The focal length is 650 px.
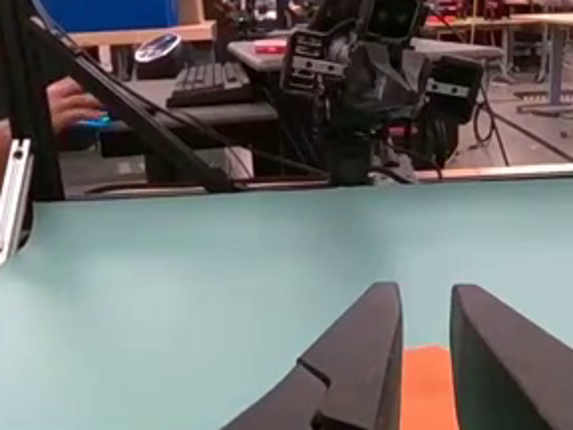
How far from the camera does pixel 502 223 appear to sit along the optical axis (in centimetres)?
64.9

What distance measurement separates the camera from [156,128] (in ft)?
2.63

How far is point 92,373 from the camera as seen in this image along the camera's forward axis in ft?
1.47

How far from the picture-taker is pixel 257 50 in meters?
1.27

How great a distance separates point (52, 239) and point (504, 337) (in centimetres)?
66.4

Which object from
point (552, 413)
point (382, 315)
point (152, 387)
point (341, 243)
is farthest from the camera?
point (341, 243)

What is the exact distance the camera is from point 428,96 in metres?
0.61

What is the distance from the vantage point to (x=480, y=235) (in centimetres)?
62.5

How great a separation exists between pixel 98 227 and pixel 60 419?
13.06 inches

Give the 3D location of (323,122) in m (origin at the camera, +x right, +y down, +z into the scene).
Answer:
(0.045, -0.108, 0.752)

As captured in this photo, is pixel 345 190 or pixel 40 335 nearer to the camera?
pixel 40 335

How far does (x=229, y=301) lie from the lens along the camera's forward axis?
0.53m

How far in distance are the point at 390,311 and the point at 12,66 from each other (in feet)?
2.40

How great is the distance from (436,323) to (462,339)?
398mm

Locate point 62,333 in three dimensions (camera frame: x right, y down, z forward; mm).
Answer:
(-166, 89, 506)

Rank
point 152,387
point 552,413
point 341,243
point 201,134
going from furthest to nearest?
point 201,134 > point 341,243 > point 152,387 > point 552,413

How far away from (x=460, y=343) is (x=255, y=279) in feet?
1.58

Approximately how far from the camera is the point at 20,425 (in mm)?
403

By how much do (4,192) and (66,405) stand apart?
1.119 feet

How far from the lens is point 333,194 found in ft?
2.53

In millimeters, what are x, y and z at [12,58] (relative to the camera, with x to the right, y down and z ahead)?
(-294, -170, 730)

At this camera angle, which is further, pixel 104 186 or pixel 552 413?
pixel 104 186

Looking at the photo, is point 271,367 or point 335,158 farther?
point 335,158
